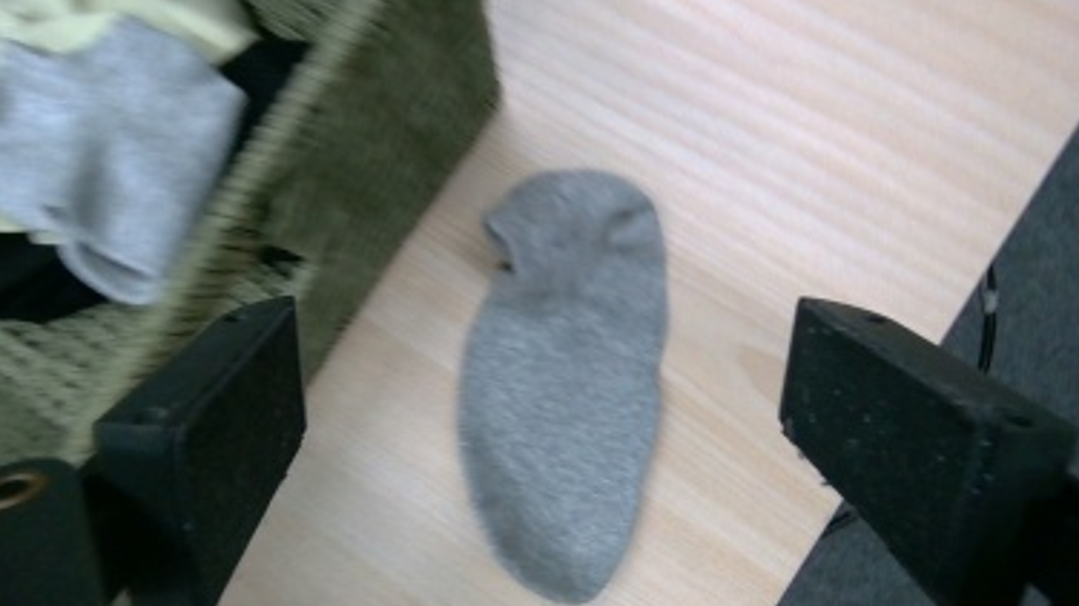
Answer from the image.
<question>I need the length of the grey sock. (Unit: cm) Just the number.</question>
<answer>16</answer>
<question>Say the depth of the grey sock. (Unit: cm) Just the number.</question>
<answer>24</answer>
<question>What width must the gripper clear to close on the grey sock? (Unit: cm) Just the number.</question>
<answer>8</answer>
